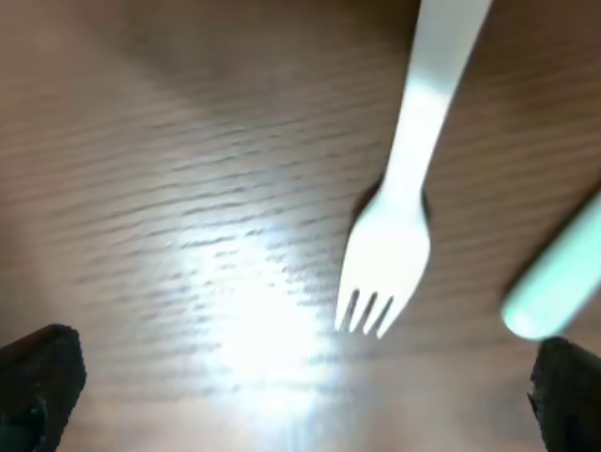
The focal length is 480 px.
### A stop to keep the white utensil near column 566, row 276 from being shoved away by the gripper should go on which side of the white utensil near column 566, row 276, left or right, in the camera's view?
right

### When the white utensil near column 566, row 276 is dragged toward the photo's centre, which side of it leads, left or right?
left

